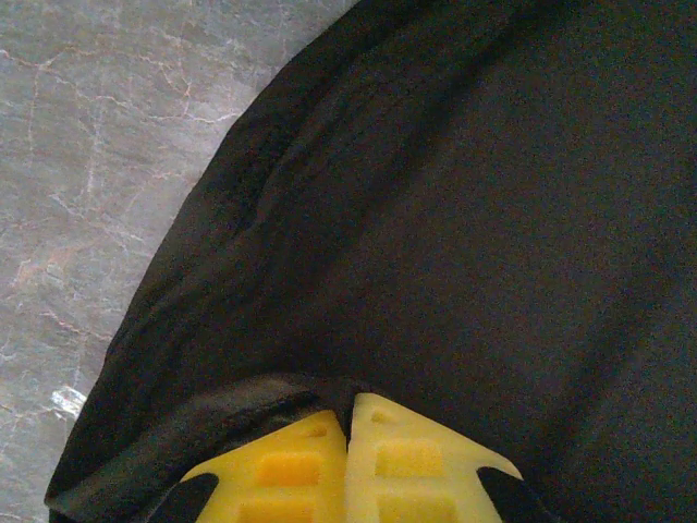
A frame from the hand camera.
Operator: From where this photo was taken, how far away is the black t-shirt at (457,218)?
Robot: 5.8 inches.
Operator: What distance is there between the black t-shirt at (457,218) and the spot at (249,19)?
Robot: 3.6 inches.
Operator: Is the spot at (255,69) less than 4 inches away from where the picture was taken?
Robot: Nope.
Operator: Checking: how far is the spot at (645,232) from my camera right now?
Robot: 6.0 inches.
